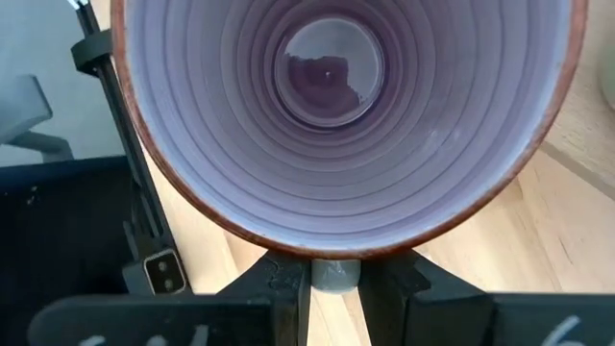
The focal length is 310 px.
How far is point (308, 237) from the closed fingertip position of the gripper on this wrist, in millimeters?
37

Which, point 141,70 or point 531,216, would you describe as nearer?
point 141,70

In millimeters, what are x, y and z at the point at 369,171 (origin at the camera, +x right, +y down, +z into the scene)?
(19, -1, 93)

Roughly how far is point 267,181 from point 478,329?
0.06 metres

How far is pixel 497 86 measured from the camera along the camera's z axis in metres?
0.07

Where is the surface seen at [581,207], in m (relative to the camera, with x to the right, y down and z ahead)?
(0.236, 0.027, 0.265)

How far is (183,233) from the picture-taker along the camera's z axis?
32.9cm

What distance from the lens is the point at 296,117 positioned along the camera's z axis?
0.12 m

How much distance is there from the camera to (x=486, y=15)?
7.8 centimetres

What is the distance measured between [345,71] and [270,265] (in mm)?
83

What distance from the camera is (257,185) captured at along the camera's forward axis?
85 mm

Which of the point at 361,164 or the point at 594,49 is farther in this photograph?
the point at 594,49

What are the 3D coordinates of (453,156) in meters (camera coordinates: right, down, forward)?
(0.038, -0.005, 0.079)

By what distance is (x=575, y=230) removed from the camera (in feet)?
0.87

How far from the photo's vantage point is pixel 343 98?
4.88 inches

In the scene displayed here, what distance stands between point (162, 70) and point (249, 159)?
0.106ft

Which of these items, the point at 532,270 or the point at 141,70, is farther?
the point at 532,270

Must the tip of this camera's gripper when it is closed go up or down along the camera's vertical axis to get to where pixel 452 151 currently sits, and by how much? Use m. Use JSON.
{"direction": "up", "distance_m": 0.025}

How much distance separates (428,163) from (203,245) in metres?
0.29

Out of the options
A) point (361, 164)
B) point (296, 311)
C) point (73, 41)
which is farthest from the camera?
point (73, 41)

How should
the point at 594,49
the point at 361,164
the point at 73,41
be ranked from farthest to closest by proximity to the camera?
the point at 73,41
the point at 594,49
the point at 361,164

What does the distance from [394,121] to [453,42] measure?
2.9 cm

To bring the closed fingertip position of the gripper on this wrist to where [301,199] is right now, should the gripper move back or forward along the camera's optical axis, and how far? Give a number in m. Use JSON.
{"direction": "back", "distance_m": 0.024}

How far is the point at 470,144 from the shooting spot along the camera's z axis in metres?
0.08

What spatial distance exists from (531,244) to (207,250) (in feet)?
1.00

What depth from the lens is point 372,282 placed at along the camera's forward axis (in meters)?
0.08

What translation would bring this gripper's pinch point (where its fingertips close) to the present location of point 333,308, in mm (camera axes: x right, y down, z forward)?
(17, 109, 193)
